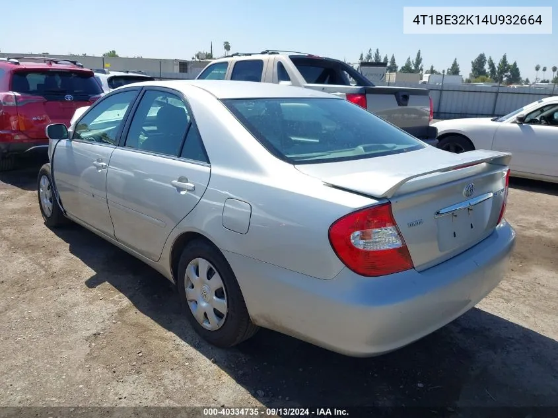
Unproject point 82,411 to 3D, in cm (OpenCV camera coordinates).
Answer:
(-103, 106, 240)

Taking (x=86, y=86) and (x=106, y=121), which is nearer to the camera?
(x=106, y=121)

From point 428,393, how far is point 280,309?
99 centimetres

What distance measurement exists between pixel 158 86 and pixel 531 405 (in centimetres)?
318

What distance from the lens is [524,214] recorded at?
19.8ft

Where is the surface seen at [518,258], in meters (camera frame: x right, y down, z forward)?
(2.37, 0.49, 4.55)

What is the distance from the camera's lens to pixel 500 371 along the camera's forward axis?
110 inches

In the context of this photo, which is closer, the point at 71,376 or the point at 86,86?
the point at 71,376

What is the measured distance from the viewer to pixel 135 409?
7.95ft

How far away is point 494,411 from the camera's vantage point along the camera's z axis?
2455 mm

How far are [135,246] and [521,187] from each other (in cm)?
657

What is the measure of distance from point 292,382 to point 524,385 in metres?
1.35

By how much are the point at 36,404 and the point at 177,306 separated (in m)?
1.19

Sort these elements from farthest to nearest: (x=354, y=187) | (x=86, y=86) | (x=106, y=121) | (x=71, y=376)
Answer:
1. (x=86, y=86)
2. (x=106, y=121)
3. (x=71, y=376)
4. (x=354, y=187)

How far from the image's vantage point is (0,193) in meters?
6.55

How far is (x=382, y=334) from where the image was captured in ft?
7.09

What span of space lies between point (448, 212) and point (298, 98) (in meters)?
1.47

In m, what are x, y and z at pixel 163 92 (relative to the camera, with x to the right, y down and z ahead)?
(-0.85, -0.86, 3.39)

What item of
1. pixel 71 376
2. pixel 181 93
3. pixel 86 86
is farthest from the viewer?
pixel 86 86

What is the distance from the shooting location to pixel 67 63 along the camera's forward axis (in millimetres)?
8664

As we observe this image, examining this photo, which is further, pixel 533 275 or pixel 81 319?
pixel 533 275

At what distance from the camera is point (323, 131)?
10.1 feet

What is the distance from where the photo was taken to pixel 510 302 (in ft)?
12.0
